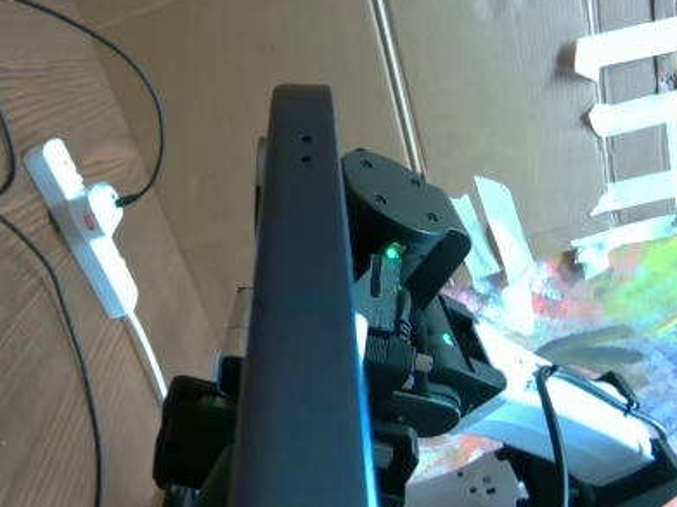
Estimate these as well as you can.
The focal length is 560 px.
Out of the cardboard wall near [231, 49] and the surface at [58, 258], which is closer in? The surface at [58, 258], I think.
